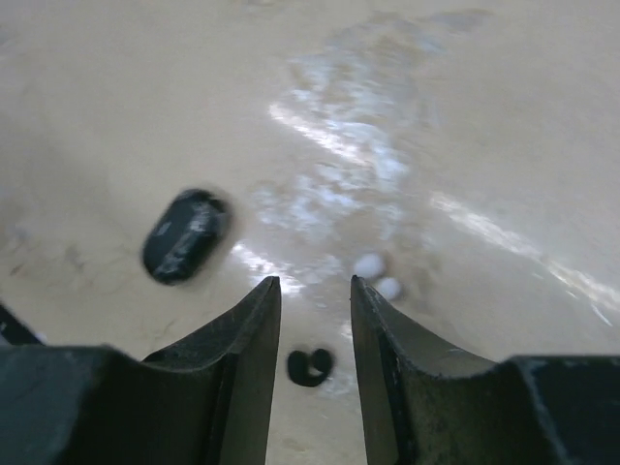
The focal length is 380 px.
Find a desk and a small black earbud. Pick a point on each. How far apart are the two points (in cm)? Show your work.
Desk: pixel (484, 116), depth ~ 20.4 cm
Small black earbud: pixel (310, 366), depth ~ 22.3 cm
Offset in the image plane ~ 16.9 cm
Depth offset = 22.3 - 20.4 = 1.9 cm
Total distance = sqrt(offset in the image plane**2 + depth offset**2) = sqrt(16.9**2 + 1.9**2) = 17.0 cm
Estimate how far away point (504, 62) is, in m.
0.202
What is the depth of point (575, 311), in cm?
18.8
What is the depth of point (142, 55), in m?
0.271
